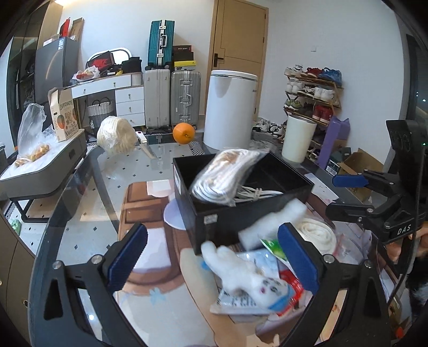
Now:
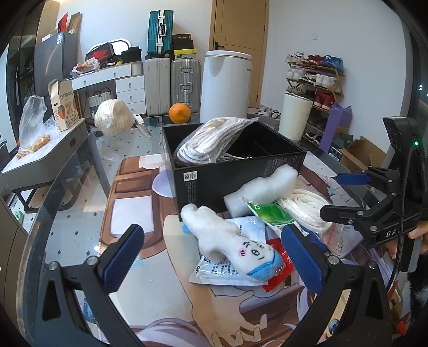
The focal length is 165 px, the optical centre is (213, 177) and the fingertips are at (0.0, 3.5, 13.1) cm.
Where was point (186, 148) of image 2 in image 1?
[202, 185]
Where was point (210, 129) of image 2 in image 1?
[224, 163]
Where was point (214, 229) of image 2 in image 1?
[237, 271]
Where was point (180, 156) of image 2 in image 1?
[196, 193]
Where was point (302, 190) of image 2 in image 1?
[308, 219]
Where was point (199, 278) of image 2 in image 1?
[220, 309]
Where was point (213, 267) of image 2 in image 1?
[232, 299]
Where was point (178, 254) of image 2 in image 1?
[197, 288]
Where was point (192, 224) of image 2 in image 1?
[216, 267]
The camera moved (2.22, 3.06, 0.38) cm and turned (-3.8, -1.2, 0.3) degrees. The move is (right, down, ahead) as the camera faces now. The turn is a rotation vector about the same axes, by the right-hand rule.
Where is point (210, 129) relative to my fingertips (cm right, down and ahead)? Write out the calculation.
Same point in image 1: (224, 163)
Lens distortion: too large to triangulate
Depth by eye ≈ 19.6 cm
Right of the camera ≈ -0.3 cm
Down from the camera ≈ -6.0 cm
Offset = (right, down, depth) − fingertips = (-0.3, -6.0, 19.6) − (0.0, 3.5, 13.1) = (-0.3, -9.5, 6.5) cm
If I closed now, would that point be between the fingertips? no
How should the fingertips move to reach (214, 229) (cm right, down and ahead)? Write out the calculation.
Same point in image 1: (237, 271)
Lens distortion: too large to triangulate
Depth by eye ≈ 12.4 cm
Right of the camera ≈ 0.1 cm
Down from the camera ≈ 4.1 cm
Offset = (right, down, depth) − fingertips = (0.1, 4.1, 12.4) − (0.0, 3.5, 13.1) = (0.1, 0.6, -0.7) cm
If I closed now, would that point be between the fingertips? yes
